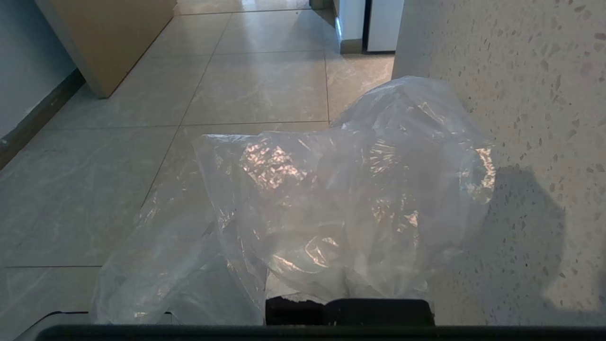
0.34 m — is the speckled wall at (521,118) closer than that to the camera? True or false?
True.
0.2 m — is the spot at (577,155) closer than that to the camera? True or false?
True.
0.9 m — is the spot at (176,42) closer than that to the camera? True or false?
False.
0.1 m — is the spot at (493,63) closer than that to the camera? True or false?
False.
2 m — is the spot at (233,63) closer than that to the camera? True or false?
True.
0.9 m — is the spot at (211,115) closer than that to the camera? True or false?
False.
